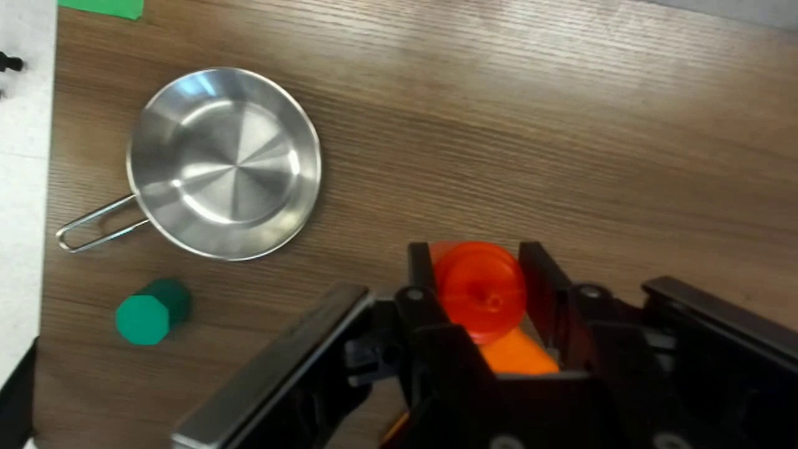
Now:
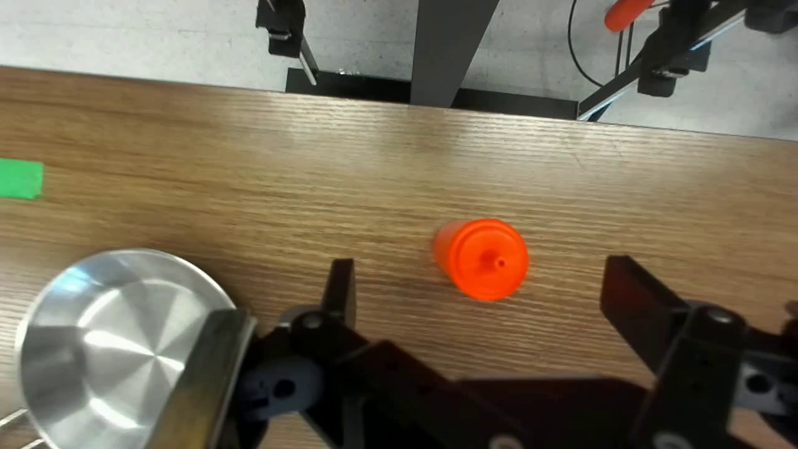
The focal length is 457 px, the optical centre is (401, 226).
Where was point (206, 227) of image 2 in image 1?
[286, 60]
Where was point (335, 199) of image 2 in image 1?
[397, 47]
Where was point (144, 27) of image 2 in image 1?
out of view
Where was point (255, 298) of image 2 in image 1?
[324, 126]
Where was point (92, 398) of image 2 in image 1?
[184, 194]
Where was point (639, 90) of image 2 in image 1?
out of view
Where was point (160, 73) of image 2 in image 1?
out of view
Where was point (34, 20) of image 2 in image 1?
out of view
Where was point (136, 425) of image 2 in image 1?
[222, 221]
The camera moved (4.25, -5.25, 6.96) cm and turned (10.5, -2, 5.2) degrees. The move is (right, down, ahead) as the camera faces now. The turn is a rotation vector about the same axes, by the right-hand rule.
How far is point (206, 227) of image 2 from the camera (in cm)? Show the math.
Same point in image 1: (286, 60)
Lens distortion: small
Corrected for the turn = (286, 60) rotated by (-10.5, 2, -5.2) degrees = (298, 160)
Disparity in x = 298 - 206 = 92 px
Pixels from centre = 298 - 401 = -103 px
Depth = (focal length · move right - pixels from centre · move ahead) / disparity = (457 · 4.25 - (-103) · 6.96) / 92 = (1942.25 - (-716.88)) / 92 = 2659.13 / 92 = 28.9 cm
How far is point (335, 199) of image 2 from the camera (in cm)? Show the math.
Same point in image 1: (397, 47)
Lens distortion: small
Corrected for the turn = (397, 47) rotated by (-10.5, 2, -5.2) degrees = (401, 138)
Disparity in x = 401 - 335 = 66 px
Pixels from centre = 401 - 401 = 0 px
Depth = (focal length · move right - pixels from centre · move ahead) / disparity = (457 · 4.25 - 0 · 6.96) / 66 = (1942.25 - 0) / 66 = 1942.25 / 66 = 29.4 cm
